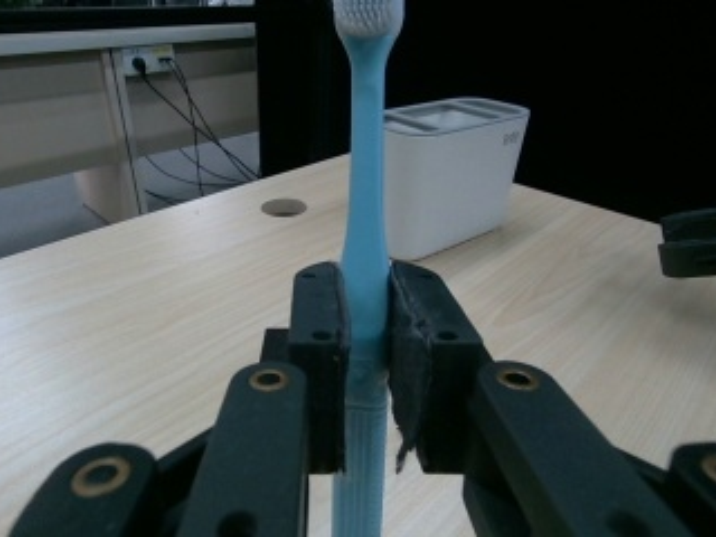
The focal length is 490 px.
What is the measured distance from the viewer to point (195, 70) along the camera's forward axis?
1.593 m

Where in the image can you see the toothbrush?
[365, 224]

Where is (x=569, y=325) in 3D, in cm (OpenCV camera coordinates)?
(15.0, 4.1, 35.7)

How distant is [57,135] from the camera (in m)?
1.359

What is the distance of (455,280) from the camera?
0.403 metres

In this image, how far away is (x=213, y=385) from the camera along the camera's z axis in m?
0.281

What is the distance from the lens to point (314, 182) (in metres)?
0.578

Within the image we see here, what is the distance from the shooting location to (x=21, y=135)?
1291 millimetres

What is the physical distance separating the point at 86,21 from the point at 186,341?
0.925 metres

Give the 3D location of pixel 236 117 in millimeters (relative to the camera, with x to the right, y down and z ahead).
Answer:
(-455, -562, 1780)

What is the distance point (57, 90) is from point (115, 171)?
0.332 m

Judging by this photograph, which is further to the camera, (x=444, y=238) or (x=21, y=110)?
(x=21, y=110)

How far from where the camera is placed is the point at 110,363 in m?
0.291

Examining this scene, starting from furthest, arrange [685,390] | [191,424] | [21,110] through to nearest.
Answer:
1. [21,110]
2. [685,390]
3. [191,424]

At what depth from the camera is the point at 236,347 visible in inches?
12.26

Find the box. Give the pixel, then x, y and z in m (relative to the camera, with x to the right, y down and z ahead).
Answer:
(450, 168), at (0.073, -0.079, 0.392)

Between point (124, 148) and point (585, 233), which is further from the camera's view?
point (124, 148)

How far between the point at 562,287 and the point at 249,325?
0.251 m

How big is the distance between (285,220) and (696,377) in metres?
0.350
